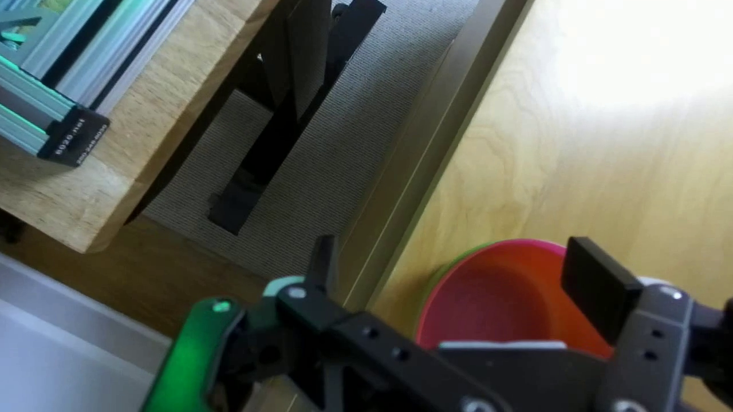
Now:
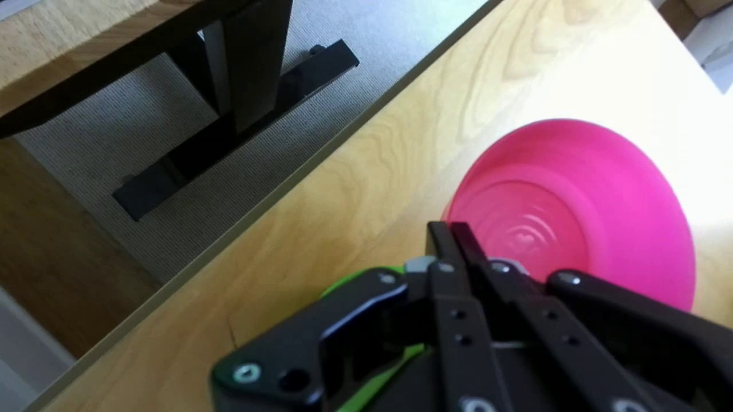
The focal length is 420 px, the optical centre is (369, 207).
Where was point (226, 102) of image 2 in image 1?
[285, 96]
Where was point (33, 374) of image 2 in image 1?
hidden
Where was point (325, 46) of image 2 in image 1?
[347, 3]
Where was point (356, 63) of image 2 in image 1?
[383, 9]
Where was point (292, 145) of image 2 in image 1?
[346, 115]
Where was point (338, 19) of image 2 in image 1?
out of view
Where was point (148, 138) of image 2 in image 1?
[214, 154]
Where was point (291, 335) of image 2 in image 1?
on the gripper
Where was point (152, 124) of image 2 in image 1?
[213, 140]
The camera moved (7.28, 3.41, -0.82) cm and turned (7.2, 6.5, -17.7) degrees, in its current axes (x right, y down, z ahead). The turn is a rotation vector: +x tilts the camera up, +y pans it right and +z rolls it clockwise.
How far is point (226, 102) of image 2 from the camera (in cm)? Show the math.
In image 1: (285, 96)
Lens distortion: small
With the camera's turn undone = (285, 96) rotated by (-7.2, -6.5, 17.7) degrees = (268, 121)
Parallax in x = 268 − 226 = 42 px
Pixels from centre = 268 − 369 = -101 px
Depth = (focal length × move right − pixels from centre × move ahead) / parallax = (420 × 7.28 − (-101) × (-0.82)) / 42 = (3057.6 − 82.82) / 42 = 2974.78 / 42 = 70.8 cm
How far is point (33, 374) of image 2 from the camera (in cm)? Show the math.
In image 1: hidden, so can't triangulate
Depth by eye ≈ 80.5 cm
